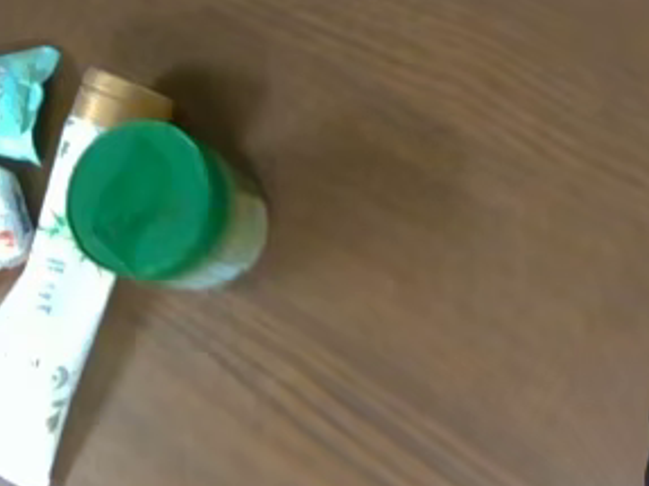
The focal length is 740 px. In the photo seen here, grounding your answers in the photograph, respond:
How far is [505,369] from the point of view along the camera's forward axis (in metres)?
0.341

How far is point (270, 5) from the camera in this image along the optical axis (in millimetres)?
389

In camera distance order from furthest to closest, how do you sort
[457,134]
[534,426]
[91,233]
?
[457,134], [534,426], [91,233]

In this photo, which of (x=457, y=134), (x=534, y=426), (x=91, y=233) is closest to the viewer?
(x=91, y=233)

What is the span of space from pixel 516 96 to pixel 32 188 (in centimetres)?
26.5

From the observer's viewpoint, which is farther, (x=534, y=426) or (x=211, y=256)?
(x=534, y=426)

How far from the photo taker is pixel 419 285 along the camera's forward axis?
35.3 centimetres

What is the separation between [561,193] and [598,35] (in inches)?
3.11

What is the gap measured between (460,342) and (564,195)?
8.3cm

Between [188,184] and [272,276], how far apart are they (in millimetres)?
90

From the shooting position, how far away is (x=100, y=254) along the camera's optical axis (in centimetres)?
29.8

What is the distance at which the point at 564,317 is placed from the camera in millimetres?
339

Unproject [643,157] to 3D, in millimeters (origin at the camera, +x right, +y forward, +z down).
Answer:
(144, 340, -40)

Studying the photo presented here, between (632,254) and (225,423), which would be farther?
(225,423)

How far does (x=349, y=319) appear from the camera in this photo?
1.176 ft

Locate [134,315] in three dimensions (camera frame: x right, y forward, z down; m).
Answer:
(-0.100, 0.382, 0.037)

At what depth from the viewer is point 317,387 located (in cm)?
35.8

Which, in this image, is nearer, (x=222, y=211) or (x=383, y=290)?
(x=222, y=211)

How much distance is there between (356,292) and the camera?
35.9 cm

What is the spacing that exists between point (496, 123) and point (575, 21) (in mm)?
62

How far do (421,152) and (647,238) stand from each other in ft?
0.353

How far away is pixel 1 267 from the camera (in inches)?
15.31

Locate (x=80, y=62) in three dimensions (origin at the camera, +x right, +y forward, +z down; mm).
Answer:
(-142, 409, -105)
